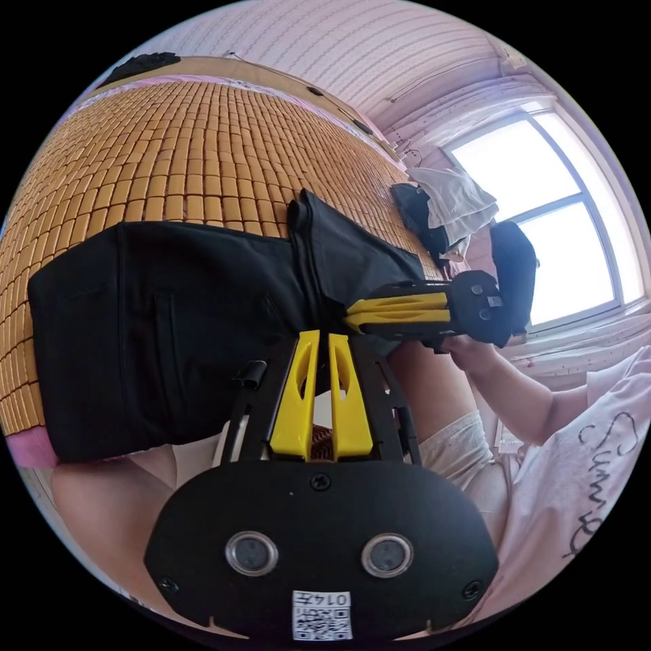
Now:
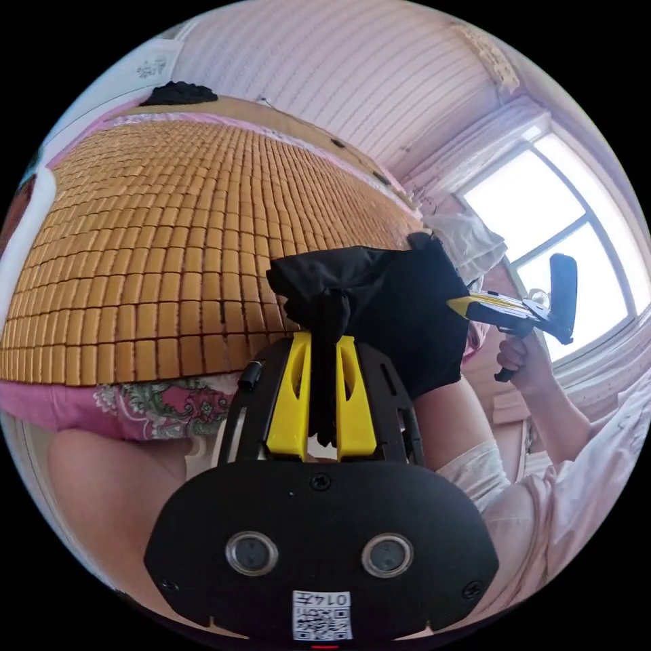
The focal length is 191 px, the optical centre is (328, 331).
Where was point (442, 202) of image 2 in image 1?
[428, 155]
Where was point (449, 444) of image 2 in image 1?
[432, 415]
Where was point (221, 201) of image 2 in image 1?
[167, 162]
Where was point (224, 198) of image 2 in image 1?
[171, 158]
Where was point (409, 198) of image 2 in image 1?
[393, 149]
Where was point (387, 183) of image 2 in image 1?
[369, 132]
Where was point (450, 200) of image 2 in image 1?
[437, 154]
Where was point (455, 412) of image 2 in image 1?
[439, 381]
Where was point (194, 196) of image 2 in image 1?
[136, 164]
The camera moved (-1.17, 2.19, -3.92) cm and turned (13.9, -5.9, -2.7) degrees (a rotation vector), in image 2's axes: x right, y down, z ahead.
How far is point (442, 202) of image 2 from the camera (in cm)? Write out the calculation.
Same point in image 1: (428, 155)
Lens distortion: too large to triangulate
Estimated depth ≈ 167.1 cm
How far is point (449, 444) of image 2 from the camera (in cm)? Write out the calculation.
Same point in image 1: (432, 415)
Lens distortion: too large to triangulate
Estimated depth ≈ 27.5 cm
